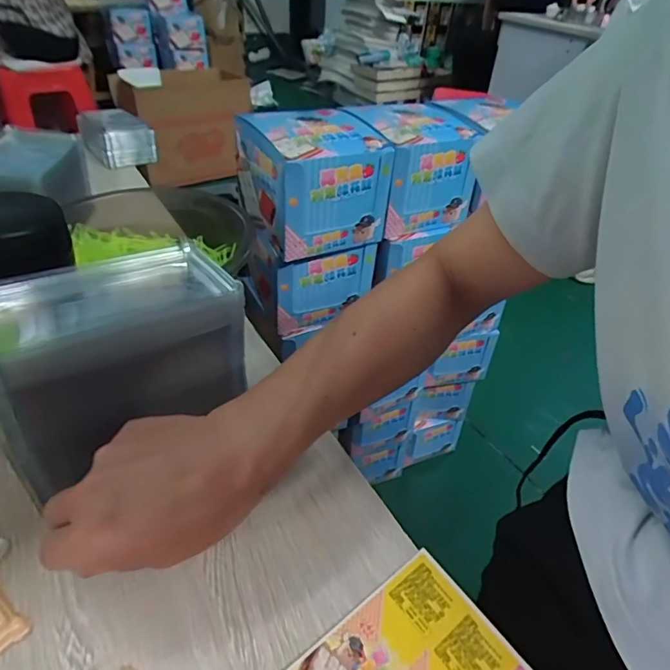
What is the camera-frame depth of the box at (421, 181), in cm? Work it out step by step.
Opposite edges: (391, 103), (391, 241)
Actual size across the view ≈ 19.6 cm
Size in pixels = 241 - 103 = 138 px
Focal length ≈ 480 px
Distance from the camera = focal length * actual size / size in pixels = 480 * 19.6 / 138 = 68.2 cm
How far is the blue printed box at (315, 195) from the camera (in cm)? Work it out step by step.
Opposite edges: (238, 177), (391, 177)
Actual size across the view ≈ 20.0 cm
Size in pixels = 391 - 238 = 153 px
Distance from the camera = focal length * actual size / size in pixels = 480 * 20.0 / 153 = 62.7 cm
